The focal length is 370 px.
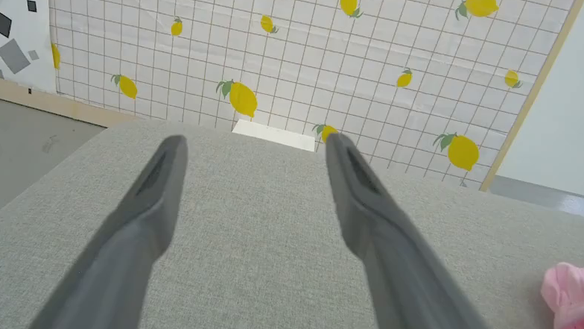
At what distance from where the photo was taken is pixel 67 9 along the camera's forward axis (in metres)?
0.873

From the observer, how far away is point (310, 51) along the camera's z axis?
898 mm

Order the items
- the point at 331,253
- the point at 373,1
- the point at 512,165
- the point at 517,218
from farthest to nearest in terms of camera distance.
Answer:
the point at 512,165, the point at 373,1, the point at 517,218, the point at 331,253

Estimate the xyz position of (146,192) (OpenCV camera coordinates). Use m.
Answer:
(-0.035, 0.007, 0.086)

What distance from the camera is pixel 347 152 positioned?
10.2cm

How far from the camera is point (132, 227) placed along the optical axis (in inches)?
3.02

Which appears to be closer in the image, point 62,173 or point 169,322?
point 169,322

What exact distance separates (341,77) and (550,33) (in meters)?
0.464

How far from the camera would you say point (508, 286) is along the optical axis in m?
0.344

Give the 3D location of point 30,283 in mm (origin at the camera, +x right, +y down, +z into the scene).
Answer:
(-183, 85, 241)

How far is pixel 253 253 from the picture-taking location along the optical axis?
1.011ft

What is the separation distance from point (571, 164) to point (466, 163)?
0.414 metres

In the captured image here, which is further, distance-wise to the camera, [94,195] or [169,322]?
[94,195]

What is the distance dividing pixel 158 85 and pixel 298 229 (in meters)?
0.790

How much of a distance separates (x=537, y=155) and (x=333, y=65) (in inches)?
28.23

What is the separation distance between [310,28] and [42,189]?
0.712m

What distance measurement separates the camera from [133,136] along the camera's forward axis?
0.445 meters

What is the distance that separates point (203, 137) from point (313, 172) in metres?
0.148

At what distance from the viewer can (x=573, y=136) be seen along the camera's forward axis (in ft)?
3.742

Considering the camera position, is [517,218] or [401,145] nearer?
[517,218]

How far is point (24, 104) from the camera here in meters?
1.051

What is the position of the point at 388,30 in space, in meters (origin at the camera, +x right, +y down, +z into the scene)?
(0.226, -0.317, 0.864)

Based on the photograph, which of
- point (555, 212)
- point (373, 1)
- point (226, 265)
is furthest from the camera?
point (373, 1)
